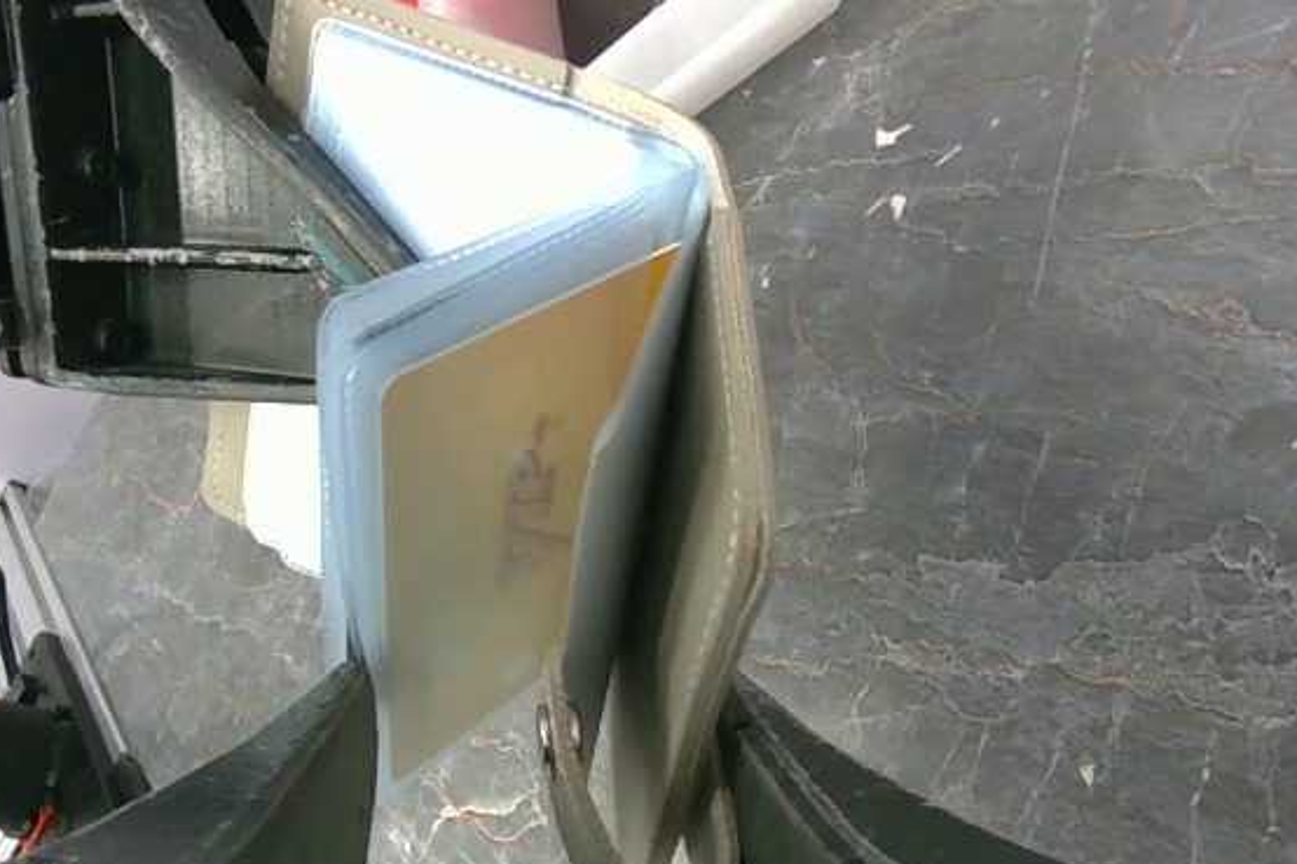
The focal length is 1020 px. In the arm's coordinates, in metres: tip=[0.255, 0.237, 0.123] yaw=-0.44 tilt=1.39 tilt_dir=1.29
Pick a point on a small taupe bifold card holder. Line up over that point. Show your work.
Small taupe bifold card holder: at (539, 385)
Where the gripper would land: (534, 678)
Gap right in the image ≈ 0.026 m
Gap up in the image ≈ 0.025 m
Image right, in the arm's axes = (cos(yaw), sin(yaw)) = (cos(-0.44), sin(-0.44)) = (0.905, -0.426)
Image up, in the arm's axes = (-sin(yaw), cos(yaw)) = (0.426, 0.905)
Move = gap right · image right + gap up · image up = 0.026 · (0.905, -0.426) + 0.025 · (0.426, 0.905) = (0.034, 0.012) m
Goal = tip + move = (0.255, 0.237) + (0.034, 0.012) = (0.289, 0.249) m
Length of the move = √(0.034² + 0.012²) = 0.036 m
Lined up to begin with (within 0.02 m)? 0.036 ≥ 0.02, so no
